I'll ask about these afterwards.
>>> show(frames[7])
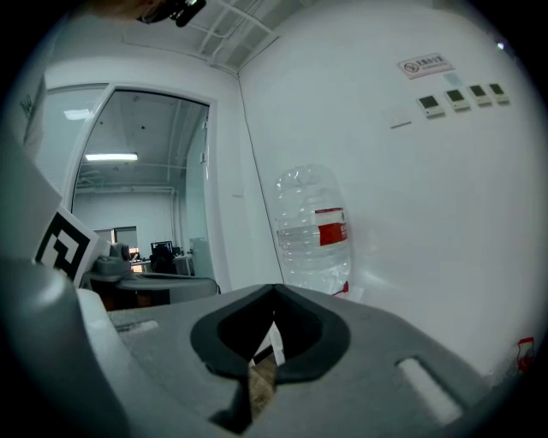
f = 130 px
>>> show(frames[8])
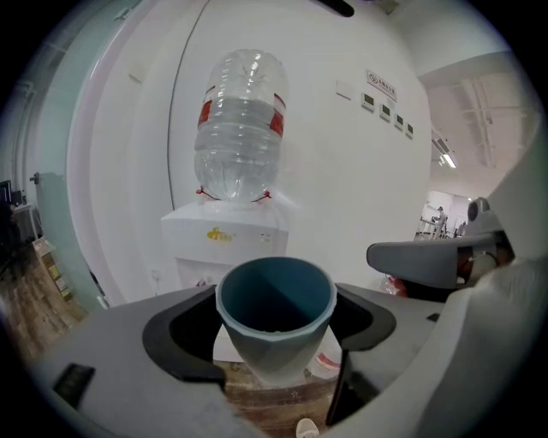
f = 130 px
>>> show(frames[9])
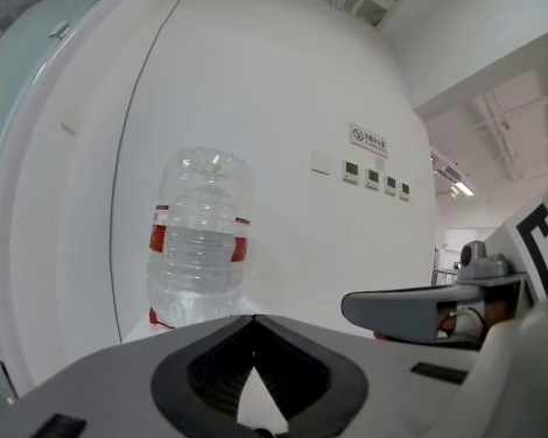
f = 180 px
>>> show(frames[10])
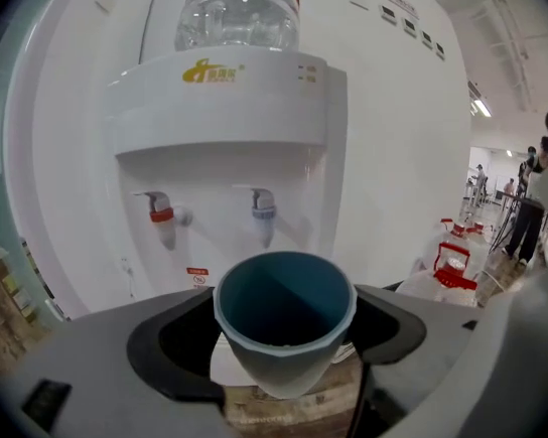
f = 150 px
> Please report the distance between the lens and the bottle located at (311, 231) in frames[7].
36.0 cm
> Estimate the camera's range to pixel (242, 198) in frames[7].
98.4 cm
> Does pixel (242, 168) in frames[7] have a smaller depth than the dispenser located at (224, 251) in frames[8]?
no
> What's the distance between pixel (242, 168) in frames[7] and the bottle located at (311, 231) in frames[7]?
86.8 cm
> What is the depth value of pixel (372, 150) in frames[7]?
39.2 cm
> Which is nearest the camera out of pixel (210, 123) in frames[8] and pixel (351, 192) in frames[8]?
pixel (210, 123) in frames[8]
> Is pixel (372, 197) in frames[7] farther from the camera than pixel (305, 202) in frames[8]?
no
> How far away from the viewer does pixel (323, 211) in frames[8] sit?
59.5 cm
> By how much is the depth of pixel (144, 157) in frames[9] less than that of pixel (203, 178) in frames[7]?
37.6 cm
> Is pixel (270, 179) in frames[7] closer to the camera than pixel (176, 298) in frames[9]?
no
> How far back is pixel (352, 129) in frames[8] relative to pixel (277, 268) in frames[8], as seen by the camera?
40.0 cm
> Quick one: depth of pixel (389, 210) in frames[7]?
37.6 cm
